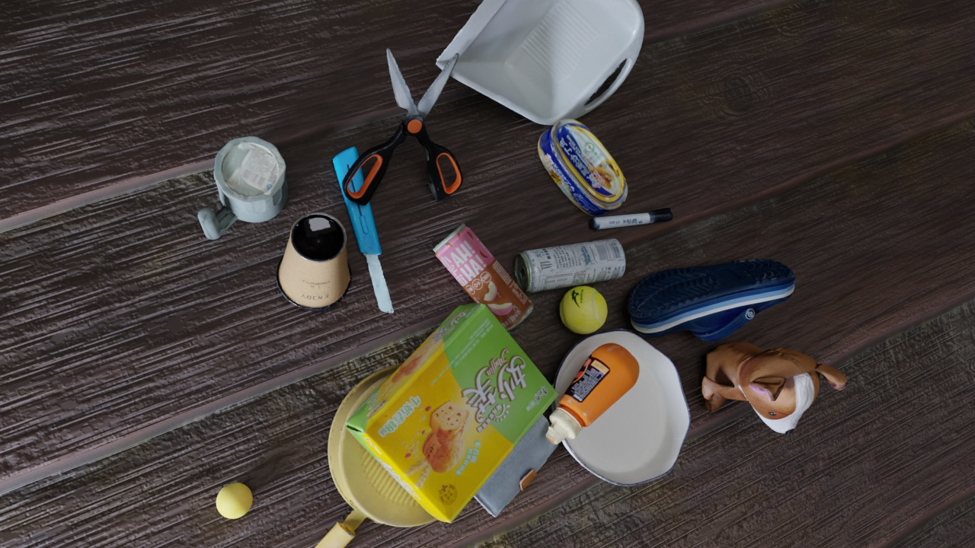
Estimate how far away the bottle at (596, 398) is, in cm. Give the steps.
Opposite edges: (630, 352), (546, 437)
True size across the line of sight ≈ 15.0 cm
Apparent size = sqrt((630 - 546)^2 + (437 - 352)^2) = 120 px
Focal length ≈ 700 px
Distance = focal length * true size / apparent size = 700 * 15.0 / 120 = 87.5 cm
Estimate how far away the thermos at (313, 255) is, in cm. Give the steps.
Opposite edges: (314, 212), (314, 310)
True size across the line of sight ≈ 11.7 cm
Apparent size = 310 - 212 = 98 px
Distance = focal length * true size / apparent size = 700 * 11.7 / 98 = 83.6 cm
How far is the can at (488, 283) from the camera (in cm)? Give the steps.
Opposite edges: (447, 235), (521, 322)
True size across the line of sight ≈ 15.1 cm
Apparent size = sqrt((521 - 447)^2 + (322 - 235)^2) = 114 px
Distance = focal length * true size / apparent size = 700 * 15.1 / 114 = 92.7 cm
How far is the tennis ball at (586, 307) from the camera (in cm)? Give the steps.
Opposite edges: (583, 285), (583, 334)
True size across the line of sight ≈ 6.7 cm
Apparent size = 334 - 285 = 49 px
Distance = focal length * true size / apparent size = 700 * 6.7 / 49 = 95.7 cm
